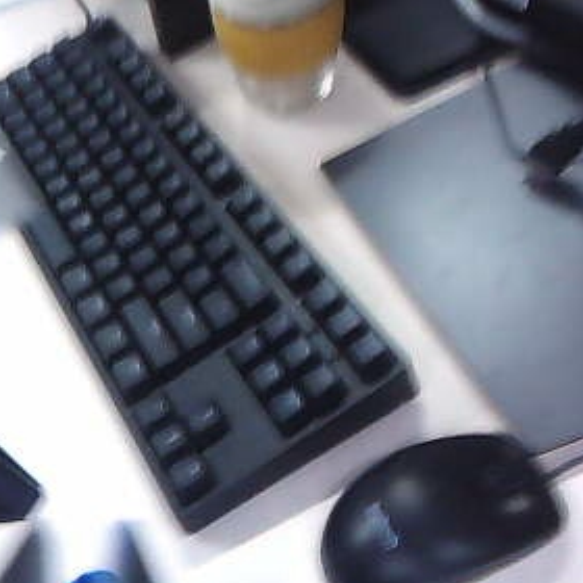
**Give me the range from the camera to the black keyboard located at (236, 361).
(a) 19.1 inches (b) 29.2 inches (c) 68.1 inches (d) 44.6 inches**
a

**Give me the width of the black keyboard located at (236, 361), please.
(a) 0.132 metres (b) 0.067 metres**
a

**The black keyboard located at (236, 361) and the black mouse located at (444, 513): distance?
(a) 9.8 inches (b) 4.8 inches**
b

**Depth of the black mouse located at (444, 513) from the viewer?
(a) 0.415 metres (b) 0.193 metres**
a

